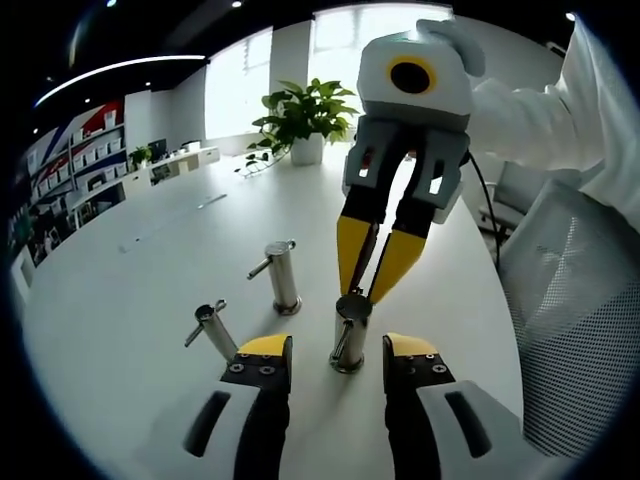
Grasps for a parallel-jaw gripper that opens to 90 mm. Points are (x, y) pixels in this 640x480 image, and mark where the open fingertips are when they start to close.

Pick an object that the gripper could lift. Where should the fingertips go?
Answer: [[260, 277], [306, 276]]

